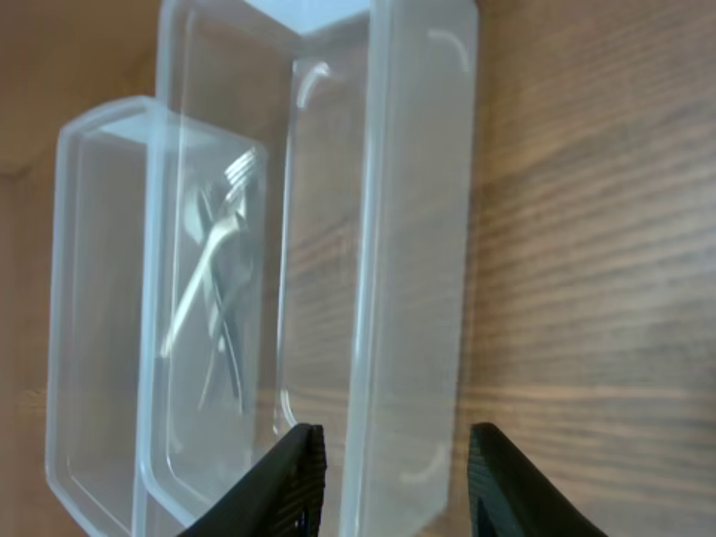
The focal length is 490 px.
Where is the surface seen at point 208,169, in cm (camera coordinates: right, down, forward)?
(-10.6, -7.0, 35.0)

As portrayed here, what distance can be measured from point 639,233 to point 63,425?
470 mm

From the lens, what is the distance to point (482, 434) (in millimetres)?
83

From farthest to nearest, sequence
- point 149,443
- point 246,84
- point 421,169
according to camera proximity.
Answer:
point 246,84 > point 149,443 > point 421,169

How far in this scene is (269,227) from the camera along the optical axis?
0.396 meters

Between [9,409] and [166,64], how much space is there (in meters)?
0.825

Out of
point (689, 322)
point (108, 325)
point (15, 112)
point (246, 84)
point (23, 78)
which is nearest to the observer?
point (689, 322)

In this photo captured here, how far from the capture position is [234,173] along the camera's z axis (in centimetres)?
38.5

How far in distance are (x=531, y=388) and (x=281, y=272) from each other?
0.699 ft

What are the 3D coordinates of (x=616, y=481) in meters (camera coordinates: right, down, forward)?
(0.119, 0.098, 0.214)

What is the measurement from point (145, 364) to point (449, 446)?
7.65 inches

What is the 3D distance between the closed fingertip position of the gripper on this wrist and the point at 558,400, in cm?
17.0

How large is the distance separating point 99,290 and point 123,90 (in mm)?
284

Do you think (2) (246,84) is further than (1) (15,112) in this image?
No

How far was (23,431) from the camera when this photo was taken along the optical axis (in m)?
0.825

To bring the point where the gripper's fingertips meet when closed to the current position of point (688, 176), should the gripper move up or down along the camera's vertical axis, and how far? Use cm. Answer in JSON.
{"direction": "up", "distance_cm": 7.4}

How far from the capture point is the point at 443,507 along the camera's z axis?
0.277 m

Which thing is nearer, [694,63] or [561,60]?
[694,63]

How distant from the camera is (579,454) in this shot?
225mm

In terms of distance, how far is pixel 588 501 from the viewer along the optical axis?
0.728 feet

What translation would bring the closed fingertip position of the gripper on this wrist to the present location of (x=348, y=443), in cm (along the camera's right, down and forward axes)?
(-1.2, 8.4, 23.5)

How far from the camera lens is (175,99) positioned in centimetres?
31.2

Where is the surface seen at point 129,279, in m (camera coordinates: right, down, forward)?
(-0.217, 0.011, 0.474)

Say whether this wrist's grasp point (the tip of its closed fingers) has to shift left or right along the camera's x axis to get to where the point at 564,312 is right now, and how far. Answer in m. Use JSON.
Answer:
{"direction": "right", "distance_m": 0.096}

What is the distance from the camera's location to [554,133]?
23.9 cm

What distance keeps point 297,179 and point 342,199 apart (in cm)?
5.2

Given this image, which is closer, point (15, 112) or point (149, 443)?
point (149, 443)
